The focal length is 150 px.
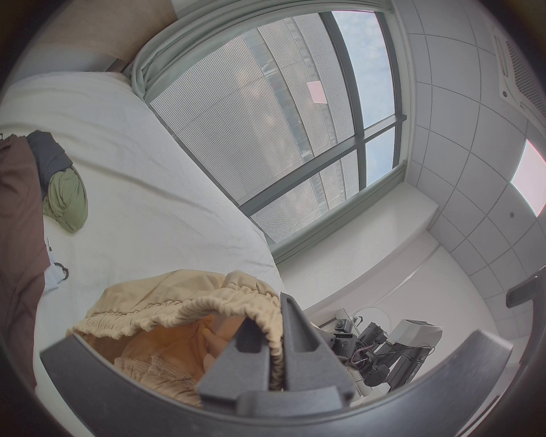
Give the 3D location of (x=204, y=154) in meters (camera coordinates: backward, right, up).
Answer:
(-1.119, -0.581, 0.542)

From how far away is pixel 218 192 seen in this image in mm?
1152

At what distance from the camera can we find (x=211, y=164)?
1201 mm

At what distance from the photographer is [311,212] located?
191.5 cm

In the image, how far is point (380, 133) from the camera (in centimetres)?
142.3

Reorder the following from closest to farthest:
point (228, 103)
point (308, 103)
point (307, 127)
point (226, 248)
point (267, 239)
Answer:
point (226, 248)
point (228, 103)
point (308, 103)
point (307, 127)
point (267, 239)

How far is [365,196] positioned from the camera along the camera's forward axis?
1919 millimetres

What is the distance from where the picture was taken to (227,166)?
4.175 feet

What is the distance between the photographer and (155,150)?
55.6 cm

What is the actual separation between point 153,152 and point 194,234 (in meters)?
0.44

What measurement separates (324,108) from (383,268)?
2.60 metres

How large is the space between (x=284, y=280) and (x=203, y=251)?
5.817 ft

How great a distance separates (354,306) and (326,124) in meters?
2.67

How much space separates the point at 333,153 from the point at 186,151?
144.5 centimetres

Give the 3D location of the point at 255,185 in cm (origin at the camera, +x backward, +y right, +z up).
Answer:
(-151.3, -18.4, 35.2)

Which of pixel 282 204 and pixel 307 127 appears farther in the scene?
pixel 282 204

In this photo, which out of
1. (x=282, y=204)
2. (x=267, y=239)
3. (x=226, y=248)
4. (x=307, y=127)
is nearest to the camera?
(x=226, y=248)

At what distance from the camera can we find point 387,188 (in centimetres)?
203.1

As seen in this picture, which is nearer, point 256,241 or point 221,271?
point 221,271

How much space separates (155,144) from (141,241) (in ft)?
1.87

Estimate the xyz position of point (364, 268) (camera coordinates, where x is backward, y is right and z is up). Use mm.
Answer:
(-1736, 1240, -666)

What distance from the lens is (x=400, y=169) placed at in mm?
1884

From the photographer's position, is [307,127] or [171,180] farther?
[307,127]
